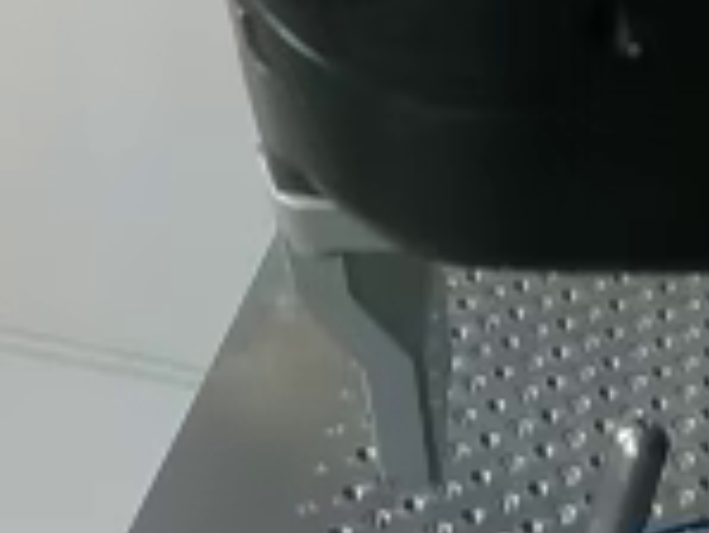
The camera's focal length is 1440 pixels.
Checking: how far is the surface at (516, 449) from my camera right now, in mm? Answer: The estimated depth of the surface at (516, 449) from the camera is 501 mm.
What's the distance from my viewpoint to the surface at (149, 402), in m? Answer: The distance from the camera to the surface at (149, 402) is 1.502 m.
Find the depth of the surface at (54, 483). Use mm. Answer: From the lens, the surface at (54, 483) is about 1400 mm away.
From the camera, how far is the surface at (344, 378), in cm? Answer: Relative to the camera, the surface at (344, 378) sits at a depth of 52.7 cm.
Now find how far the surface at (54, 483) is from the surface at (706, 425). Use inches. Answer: The surface at (54, 483) lies at a distance from the surface at (706, 425) of about 38.5 in.
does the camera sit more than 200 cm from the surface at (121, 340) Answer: no
